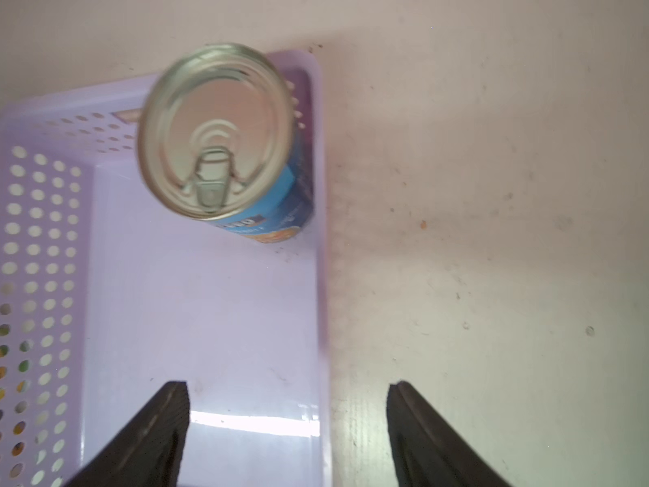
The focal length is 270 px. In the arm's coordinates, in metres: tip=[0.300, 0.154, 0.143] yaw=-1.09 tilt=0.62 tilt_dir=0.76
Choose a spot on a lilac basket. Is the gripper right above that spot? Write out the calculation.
Lilac basket: at (125, 298)
Spot straight below the gripper: (314, 353)
Gap right in the picture ≈ -0.196 m
Gap up in the picture ≈ 0.021 m
Picture right, in the arm's axes = (cos(yaw), sin(yaw)) = (cos(-1.09), sin(-1.09)) = (0.462, -0.887)
Picture up, in the arm's axes = (-sin(yaw), cos(yaw)) = (0.887, 0.462)
Move = gap right · picture right + gap up · picture up = -0.196 · (0.462, -0.887) + 0.021 · (0.887, 0.462) = (-0.072, 0.184) m
Goal = tip + move = (0.300, 0.154) + (-0.072, 0.184) = (0.228, 0.338) m
Length of the move = √((-0.072)² + 0.184²) = 0.198 m
Lined up (within 0.02 m)? 0.198 ≥ 0.02, so no
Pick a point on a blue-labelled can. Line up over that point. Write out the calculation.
Blue-labelled can: at (225, 168)
Spot straight below the gripper: (314, 353)
Gap right in the picture ≈ -0.041 m
Gap up in the picture ≈ 0.092 m
Picture right, in the arm's axes = (cos(yaw), sin(yaw)) = (cos(-1.09), sin(-1.09)) = (0.462, -0.887)
Picture up, in the arm's axes = (-sin(yaw), cos(yaw)) = (0.887, 0.462)
Move = gap right · picture right + gap up · picture up = -0.041 · (0.462, -0.887) + 0.092 · (0.887, 0.462) = (0.063, 0.079) m
Goal = tip + move = (0.300, 0.154) + (0.063, 0.079) = (0.363, 0.233) m
Length of the move = √(0.063² + 0.079²) = 0.101 m
Already lined up (within 0.02 m)? 0.101 ≥ 0.02, so no
